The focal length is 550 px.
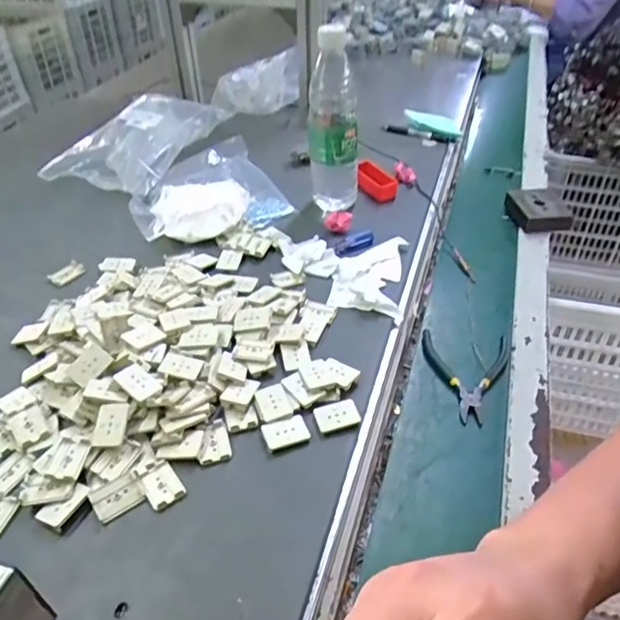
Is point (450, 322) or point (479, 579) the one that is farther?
point (450, 322)

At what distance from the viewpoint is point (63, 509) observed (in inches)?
16.72

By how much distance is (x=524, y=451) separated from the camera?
0.502m

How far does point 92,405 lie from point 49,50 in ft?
6.926

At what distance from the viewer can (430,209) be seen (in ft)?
2.474

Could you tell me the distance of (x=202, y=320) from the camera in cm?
55.7

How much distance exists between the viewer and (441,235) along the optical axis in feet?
2.464

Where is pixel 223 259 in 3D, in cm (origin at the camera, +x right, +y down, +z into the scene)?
(-10.4, -6.1, 66.6)

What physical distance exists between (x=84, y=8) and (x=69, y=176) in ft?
5.838

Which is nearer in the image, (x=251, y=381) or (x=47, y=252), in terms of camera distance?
(x=251, y=381)

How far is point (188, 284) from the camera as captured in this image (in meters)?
0.608

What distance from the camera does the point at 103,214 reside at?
742mm

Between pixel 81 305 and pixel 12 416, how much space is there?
149 mm

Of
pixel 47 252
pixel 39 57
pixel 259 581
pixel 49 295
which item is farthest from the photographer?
pixel 39 57

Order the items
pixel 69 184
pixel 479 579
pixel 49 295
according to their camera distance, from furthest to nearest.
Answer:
pixel 69 184
pixel 49 295
pixel 479 579

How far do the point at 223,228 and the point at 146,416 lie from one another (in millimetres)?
296

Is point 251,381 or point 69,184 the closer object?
point 251,381

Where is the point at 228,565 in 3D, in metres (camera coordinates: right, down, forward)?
(-0.058, 0.184, 0.399)

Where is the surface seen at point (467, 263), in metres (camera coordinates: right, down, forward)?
(0.201, -0.059, 0.707)

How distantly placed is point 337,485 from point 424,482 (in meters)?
0.081

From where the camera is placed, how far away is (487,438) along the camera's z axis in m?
0.512

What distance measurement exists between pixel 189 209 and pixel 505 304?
1.278 feet

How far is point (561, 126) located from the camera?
1309mm
